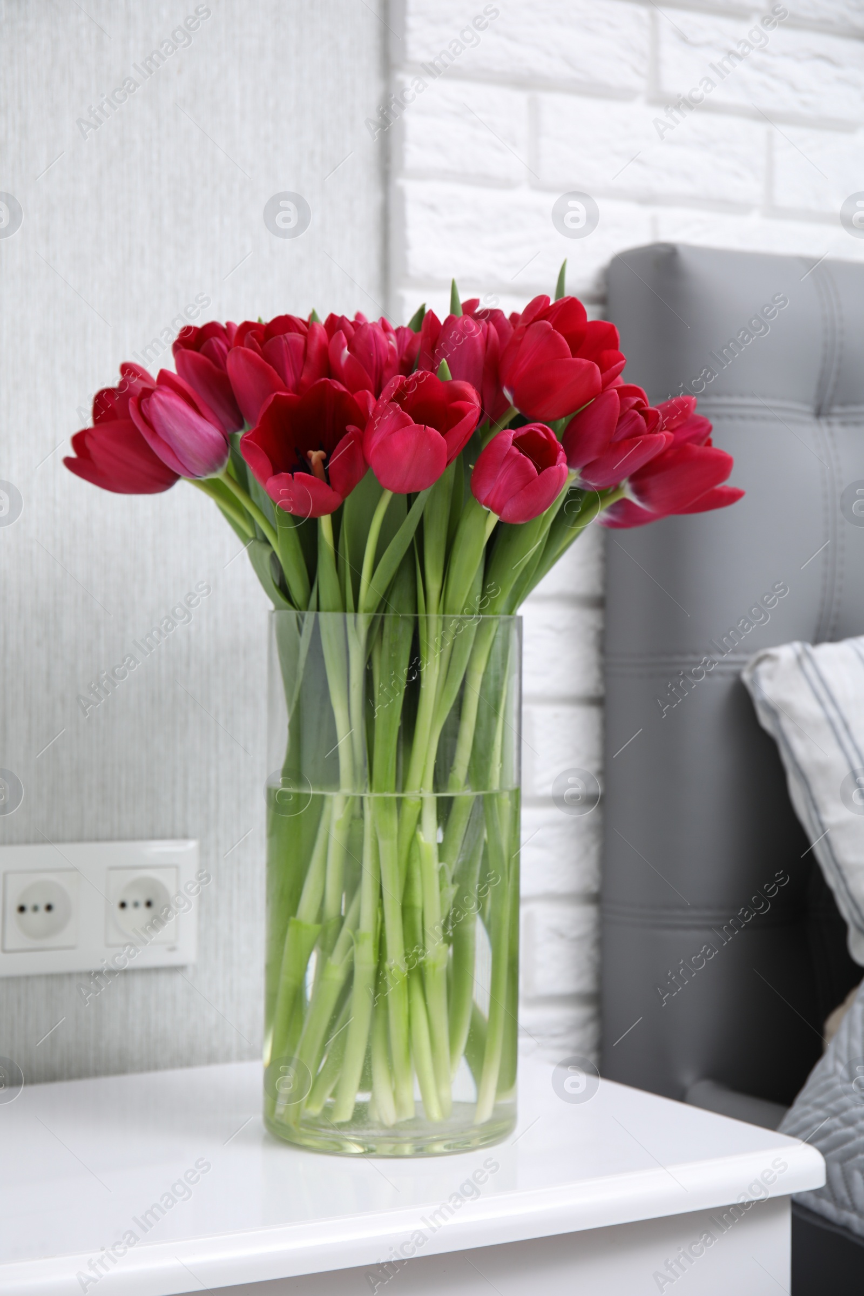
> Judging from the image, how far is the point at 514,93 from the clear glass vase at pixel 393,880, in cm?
Around 53.0 centimetres
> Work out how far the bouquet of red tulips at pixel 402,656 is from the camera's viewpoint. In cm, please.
Around 79.8 centimetres
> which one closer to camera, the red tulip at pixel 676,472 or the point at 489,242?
The red tulip at pixel 676,472
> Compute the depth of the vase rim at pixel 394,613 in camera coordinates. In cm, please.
Around 80.0 centimetres
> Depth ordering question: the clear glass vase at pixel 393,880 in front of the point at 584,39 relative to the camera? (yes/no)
Yes
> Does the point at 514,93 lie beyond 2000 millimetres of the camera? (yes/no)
No
